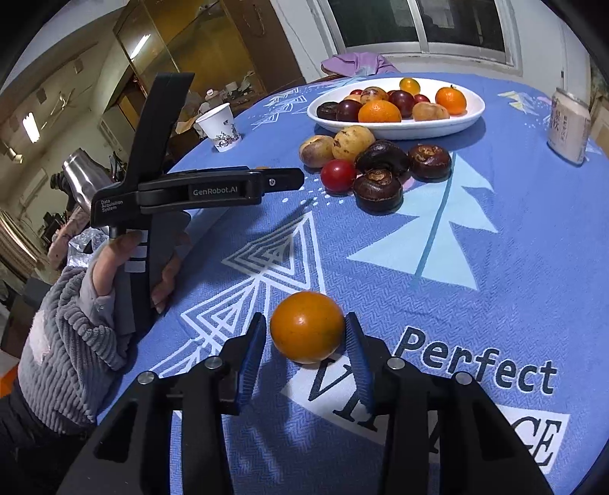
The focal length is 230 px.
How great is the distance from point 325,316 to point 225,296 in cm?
10.0

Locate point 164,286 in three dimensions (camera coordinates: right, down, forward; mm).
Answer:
(-124, 23, 177)

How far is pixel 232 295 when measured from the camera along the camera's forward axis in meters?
0.174

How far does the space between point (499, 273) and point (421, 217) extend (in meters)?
0.073

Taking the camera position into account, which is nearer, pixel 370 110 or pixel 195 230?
pixel 370 110

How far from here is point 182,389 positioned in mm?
64

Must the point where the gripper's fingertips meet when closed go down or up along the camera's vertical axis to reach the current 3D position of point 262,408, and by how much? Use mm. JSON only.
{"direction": "down", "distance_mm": 46}

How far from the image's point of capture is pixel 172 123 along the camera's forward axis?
12.0cm

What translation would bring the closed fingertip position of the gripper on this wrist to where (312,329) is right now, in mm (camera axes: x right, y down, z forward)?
(2, -5, -26)

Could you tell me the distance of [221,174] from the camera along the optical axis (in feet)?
0.423

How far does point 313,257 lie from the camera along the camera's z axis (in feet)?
0.563

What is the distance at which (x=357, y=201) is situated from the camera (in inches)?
7.56

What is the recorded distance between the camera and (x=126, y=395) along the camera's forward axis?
0.166 ft

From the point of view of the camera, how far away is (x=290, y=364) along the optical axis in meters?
0.124

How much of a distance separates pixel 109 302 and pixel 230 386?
0.484 feet

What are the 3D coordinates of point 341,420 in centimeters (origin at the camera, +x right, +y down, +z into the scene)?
(1.7, 7.9, 9.5)

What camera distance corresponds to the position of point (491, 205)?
0.142 m

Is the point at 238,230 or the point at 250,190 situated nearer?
the point at 250,190

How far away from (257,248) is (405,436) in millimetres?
176

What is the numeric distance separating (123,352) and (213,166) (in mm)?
329

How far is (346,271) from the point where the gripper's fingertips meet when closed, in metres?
0.046

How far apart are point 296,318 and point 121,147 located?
4802 mm

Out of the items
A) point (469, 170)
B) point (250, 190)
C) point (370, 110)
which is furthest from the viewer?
point (370, 110)

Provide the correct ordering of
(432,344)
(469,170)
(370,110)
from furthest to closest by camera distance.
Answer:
(370,110)
(469,170)
(432,344)

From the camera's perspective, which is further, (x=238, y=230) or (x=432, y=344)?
(x=238, y=230)

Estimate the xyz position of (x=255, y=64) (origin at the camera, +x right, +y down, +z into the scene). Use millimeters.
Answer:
(-271, -1057, 917)

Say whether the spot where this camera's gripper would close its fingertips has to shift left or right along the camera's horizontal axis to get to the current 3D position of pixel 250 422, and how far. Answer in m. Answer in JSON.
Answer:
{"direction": "left", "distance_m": 0.032}
